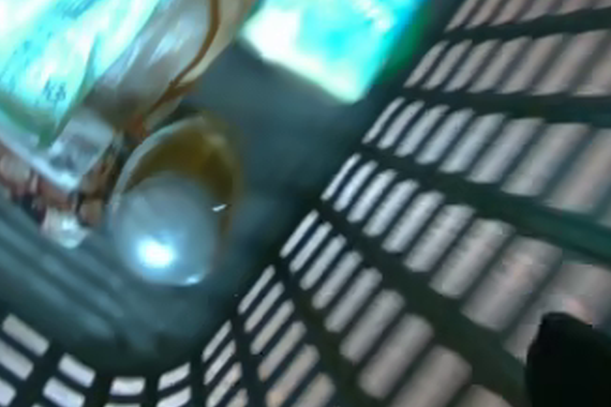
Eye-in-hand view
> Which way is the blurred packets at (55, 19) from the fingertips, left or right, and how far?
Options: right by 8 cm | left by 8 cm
left by 8 cm
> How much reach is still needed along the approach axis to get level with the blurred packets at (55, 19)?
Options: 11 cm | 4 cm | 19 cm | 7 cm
19 cm
